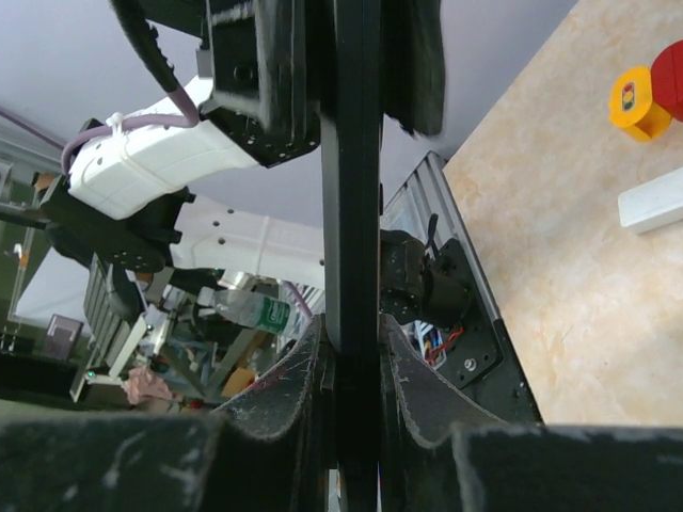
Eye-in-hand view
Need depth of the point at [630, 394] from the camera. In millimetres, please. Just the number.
344

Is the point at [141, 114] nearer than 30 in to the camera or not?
yes

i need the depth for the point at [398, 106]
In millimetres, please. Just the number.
92

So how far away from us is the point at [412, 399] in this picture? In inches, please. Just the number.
3.2

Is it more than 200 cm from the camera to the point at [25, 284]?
yes

